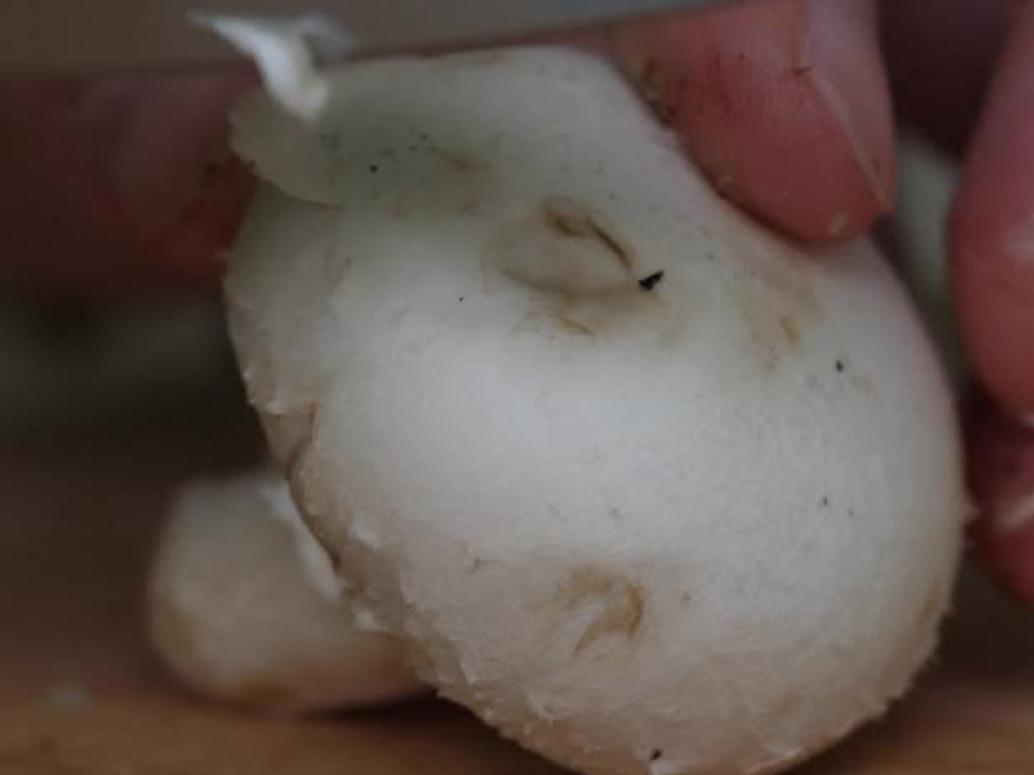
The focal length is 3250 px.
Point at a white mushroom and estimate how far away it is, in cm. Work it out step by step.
Pixel: (592, 422)
Edge pixels: (254, 100), (881, 709)
Span in pixels = √((881 - 254)² + (709 - 100)²) = 874 px
True span ≈ 4.5 cm
Depth = focal length × true span / span in pixels = 3250 × 4.5 / 874 = 16.7 cm
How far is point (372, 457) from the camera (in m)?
0.17
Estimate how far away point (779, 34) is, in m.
0.17
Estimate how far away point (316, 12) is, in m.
0.16
